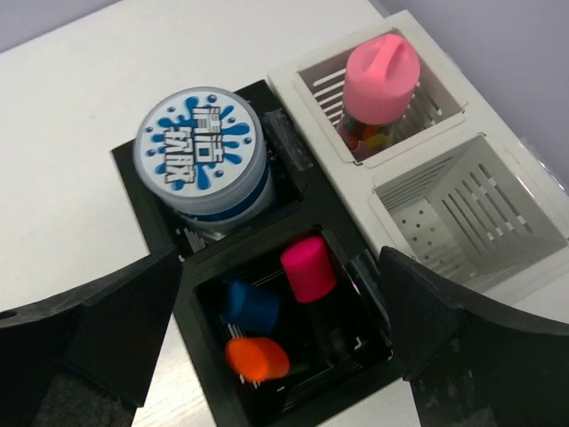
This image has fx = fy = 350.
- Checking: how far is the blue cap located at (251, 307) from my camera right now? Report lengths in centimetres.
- 20.9 centimetres
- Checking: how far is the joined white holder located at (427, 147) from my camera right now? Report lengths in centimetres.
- 20.1 centimetres
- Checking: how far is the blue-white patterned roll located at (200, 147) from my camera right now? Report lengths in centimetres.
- 16.8 centimetres
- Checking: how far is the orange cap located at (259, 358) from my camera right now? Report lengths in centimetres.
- 17.1 centimetres
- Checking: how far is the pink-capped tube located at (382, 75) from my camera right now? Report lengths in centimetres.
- 18.6 centimetres
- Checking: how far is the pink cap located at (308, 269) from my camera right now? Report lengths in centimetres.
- 19.0 centimetres
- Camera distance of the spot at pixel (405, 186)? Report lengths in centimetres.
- 22.8 centimetres
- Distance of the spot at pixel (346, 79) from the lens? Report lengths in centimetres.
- 20.4 centimetres
